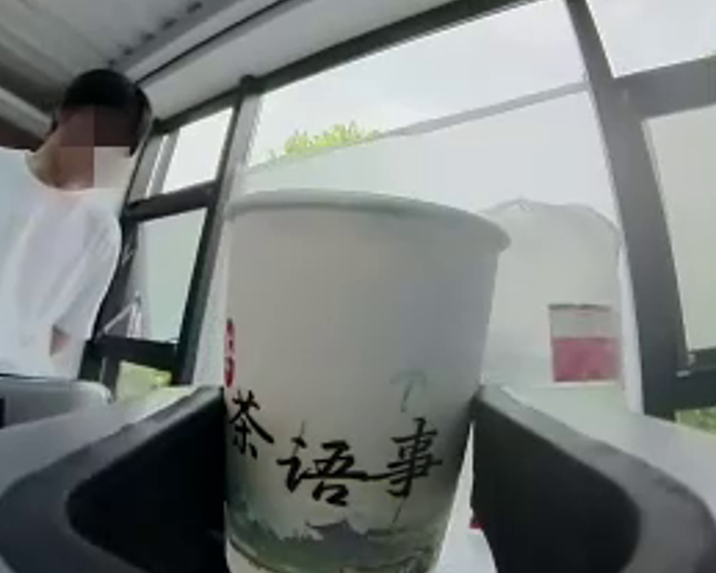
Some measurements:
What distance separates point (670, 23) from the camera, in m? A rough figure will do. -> ~1.06 m
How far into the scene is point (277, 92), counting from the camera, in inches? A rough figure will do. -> ~82 in
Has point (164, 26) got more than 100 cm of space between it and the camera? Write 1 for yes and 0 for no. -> 1
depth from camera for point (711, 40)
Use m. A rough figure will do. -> ~0.97 m
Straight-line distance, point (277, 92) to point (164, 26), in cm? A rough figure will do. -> ~92 cm
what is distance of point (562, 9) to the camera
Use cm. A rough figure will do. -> ~129 cm
